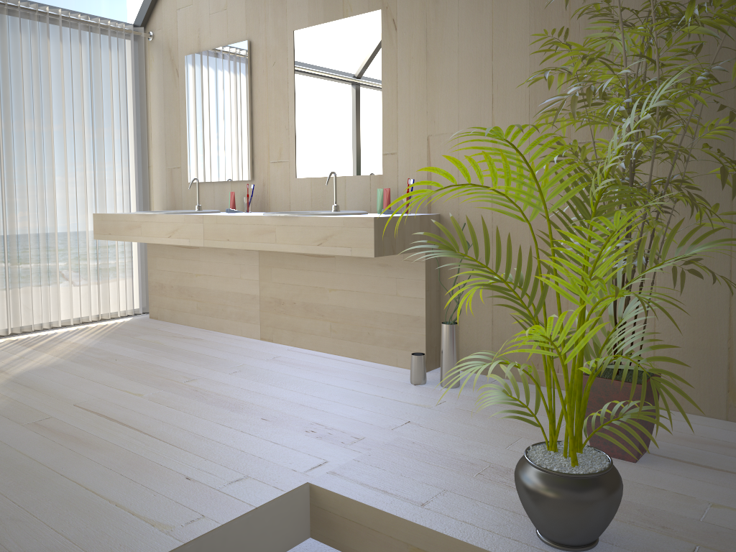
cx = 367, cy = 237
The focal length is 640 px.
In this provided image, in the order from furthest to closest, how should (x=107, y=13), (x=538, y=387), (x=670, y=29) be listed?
(x=107, y=13)
(x=670, y=29)
(x=538, y=387)

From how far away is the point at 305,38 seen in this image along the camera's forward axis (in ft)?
12.1

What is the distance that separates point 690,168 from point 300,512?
1.89m

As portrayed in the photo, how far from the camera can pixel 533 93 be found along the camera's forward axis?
2.83 metres

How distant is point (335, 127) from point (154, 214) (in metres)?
1.22

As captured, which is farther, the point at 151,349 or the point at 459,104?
the point at 151,349

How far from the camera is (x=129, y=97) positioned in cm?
456

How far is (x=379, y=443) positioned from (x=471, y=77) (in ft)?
5.71

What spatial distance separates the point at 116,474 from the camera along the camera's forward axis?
199 centimetres

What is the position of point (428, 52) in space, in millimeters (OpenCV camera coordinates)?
(299, -921, 3166)

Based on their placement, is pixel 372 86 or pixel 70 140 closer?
pixel 372 86

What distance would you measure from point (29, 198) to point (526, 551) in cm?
372

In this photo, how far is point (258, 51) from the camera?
3942 mm

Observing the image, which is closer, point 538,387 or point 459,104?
point 538,387

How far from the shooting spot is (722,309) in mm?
2404

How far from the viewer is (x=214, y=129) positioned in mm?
4218

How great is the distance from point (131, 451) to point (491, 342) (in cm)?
165

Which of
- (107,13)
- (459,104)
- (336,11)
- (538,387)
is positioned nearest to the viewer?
(538,387)

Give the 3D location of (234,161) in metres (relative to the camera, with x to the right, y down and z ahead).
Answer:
(-0.86, -0.49, 4.10)

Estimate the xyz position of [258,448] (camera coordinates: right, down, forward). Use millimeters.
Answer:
(-378, 725, 2193)

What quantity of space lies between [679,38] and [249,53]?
270 cm

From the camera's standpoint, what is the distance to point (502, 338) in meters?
2.99

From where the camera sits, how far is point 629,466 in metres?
2.02
